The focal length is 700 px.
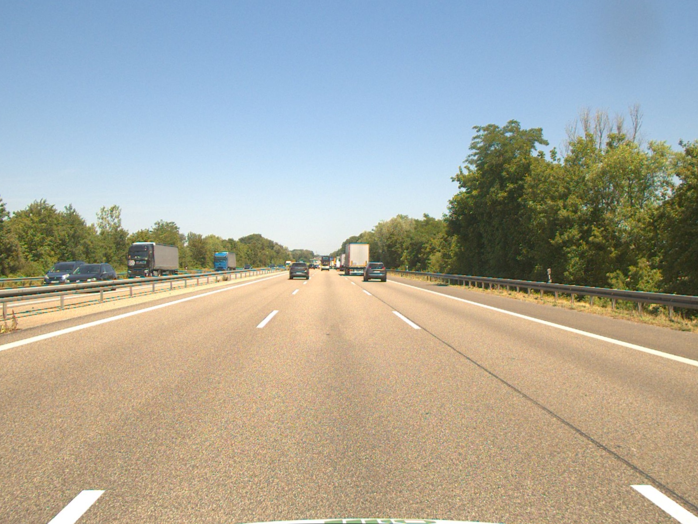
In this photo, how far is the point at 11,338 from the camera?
13.5 meters

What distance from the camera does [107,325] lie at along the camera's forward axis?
53.8ft

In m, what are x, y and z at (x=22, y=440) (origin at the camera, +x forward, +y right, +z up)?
(5.96, -2.77, -1.44)

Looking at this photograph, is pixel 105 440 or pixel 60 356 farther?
pixel 60 356

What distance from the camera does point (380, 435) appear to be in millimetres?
6251

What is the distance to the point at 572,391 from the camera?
8.56 metres

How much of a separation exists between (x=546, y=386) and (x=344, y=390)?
255cm

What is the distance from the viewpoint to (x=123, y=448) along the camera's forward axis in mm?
5738

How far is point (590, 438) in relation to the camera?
6.24 metres

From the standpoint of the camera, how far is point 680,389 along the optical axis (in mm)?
8821

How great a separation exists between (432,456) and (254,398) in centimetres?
303

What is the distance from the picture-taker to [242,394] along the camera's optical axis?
810cm

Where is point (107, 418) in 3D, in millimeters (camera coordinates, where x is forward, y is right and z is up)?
(6869, -2353, -1455)

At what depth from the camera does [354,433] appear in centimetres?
630

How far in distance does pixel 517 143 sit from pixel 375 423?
4413cm

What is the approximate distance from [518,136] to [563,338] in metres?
35.6

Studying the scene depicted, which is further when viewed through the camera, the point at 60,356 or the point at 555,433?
the point at 60,356

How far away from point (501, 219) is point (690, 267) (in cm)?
2570

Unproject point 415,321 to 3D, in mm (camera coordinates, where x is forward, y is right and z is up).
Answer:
(18659, 1750, -1502)

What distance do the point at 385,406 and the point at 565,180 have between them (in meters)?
34.9

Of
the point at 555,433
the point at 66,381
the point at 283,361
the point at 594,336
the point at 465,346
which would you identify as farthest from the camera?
the point at 594,336

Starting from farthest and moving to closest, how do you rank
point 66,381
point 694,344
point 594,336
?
point 594,336, point 694,344, point 66,381

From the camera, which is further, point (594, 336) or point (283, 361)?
point (594, 336)
